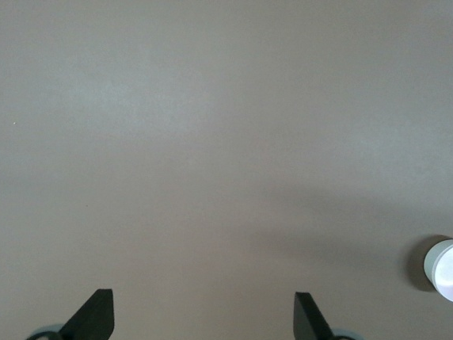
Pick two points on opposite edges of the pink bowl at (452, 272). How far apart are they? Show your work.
Physical size ≈ 11.1 cm
Edge pixels: (448, 239), (448, 299)
Apparent size = 299 − 239 = 60 px
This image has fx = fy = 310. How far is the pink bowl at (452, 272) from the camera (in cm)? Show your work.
Distance = focal length × physical size ÷ apparent size = 310 × 11.1 ÷ 60 = 57.4 cm
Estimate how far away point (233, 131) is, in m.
0.576
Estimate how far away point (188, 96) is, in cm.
56.8
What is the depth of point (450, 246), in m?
0.559
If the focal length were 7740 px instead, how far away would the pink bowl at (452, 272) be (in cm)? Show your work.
Distance = focal length × physical size ÷ apparent size = 7740 × 11.1 ÷ 60 = 1431.9 cm
